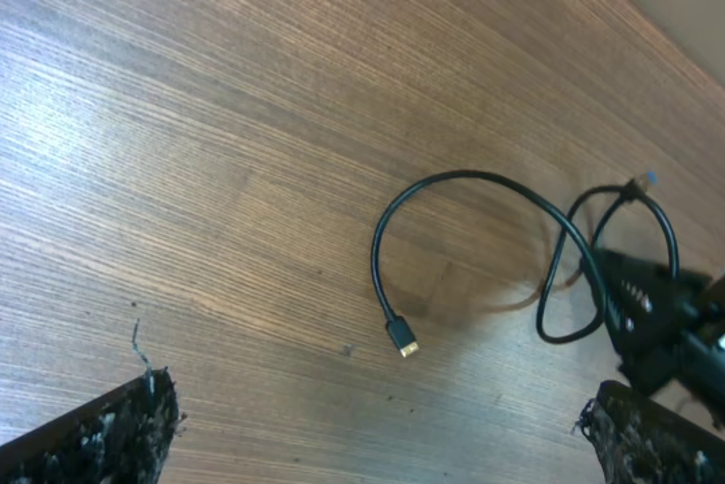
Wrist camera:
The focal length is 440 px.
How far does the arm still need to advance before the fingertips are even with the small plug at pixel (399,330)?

202 millimeters

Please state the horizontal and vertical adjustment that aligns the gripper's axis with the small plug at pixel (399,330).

7 millimeters to the right / 136 millimeters down

